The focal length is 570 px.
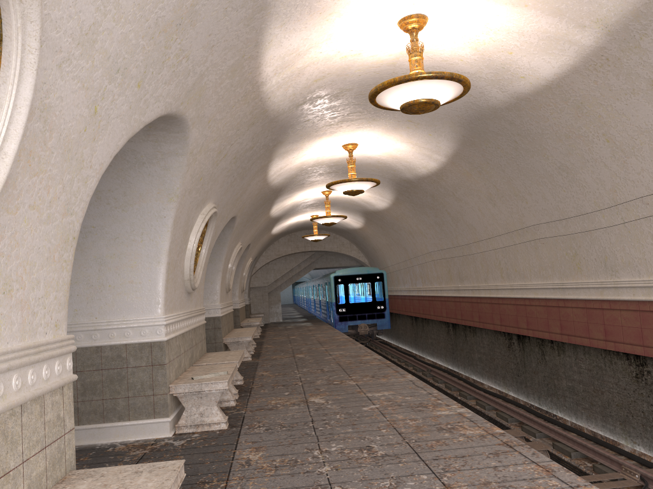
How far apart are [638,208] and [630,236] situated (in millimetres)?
437

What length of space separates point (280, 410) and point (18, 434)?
4.39 m

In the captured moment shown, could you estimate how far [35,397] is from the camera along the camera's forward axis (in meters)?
2.65

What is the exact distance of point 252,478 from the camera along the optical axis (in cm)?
427

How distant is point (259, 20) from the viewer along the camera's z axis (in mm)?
4388

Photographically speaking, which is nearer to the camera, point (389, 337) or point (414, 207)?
point (414, 207)

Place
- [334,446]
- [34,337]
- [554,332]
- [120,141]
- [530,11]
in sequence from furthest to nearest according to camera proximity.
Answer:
1. [554,332]
2. [530,11]
3. [334,446]
4. [120,141]
5. [34,337]

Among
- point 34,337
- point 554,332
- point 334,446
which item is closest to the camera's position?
point 34,337

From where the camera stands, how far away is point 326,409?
21.4 ft

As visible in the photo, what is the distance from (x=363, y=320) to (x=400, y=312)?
1647 millimetres

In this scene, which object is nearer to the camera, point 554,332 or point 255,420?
point 255,420

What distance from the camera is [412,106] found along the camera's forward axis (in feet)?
18.1

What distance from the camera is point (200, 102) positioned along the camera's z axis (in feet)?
15.5

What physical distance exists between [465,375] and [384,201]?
4.94 metres

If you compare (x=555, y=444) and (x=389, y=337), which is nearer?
(x=555, y=444)

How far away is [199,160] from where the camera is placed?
5763mm

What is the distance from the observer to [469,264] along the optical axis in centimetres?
1270

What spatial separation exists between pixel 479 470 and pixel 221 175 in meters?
4.69

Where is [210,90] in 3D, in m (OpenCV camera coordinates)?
(-0.97, -1.29, 4.71)

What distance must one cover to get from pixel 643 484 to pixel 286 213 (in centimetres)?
1267

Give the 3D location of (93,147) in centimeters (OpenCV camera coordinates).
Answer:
(-130, -54, 316)

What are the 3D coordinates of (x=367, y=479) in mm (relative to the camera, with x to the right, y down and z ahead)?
(296, 1693, 4074)

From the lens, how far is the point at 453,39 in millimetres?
6112
